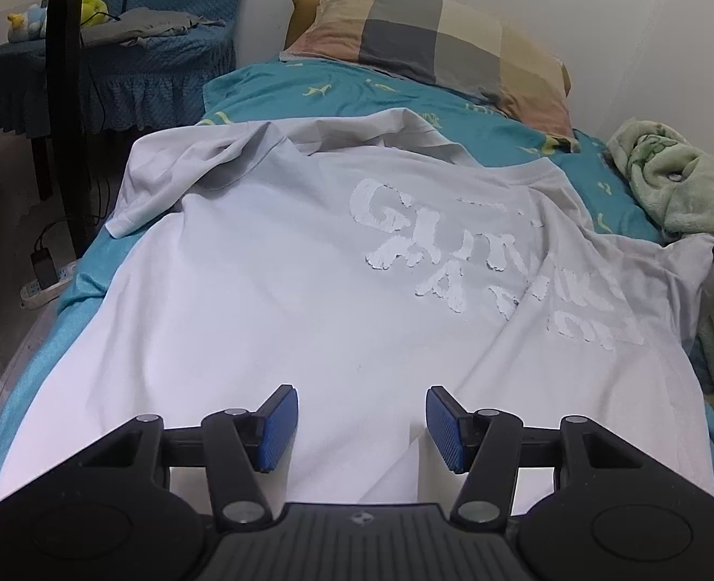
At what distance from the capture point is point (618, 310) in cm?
30.4

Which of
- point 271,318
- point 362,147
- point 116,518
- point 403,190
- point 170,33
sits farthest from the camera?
point 170,33

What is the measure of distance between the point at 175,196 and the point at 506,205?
32.5 centimetres

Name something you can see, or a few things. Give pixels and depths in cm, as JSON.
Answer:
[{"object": "white T-shirt", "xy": [304, 273], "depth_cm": 25.6}]

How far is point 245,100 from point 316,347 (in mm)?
438

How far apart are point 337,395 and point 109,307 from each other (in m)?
0.136

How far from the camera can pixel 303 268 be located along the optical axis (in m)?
0.259

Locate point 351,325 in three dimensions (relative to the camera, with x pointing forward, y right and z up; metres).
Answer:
(0.230, -0.003, -0.020)

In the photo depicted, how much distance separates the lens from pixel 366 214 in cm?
31.9

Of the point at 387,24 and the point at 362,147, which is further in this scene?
the point at 387,24

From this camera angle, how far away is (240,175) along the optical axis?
0.317 m

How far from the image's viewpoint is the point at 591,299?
30.4cm

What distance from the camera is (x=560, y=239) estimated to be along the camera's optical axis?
367mm

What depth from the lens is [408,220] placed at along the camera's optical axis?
32.4 cm

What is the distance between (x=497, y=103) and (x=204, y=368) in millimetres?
884

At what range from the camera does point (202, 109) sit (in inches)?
32.87

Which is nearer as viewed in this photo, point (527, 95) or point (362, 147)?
point (362, 147)

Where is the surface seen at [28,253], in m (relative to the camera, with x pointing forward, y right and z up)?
(0.726, -0.793, 0.095)
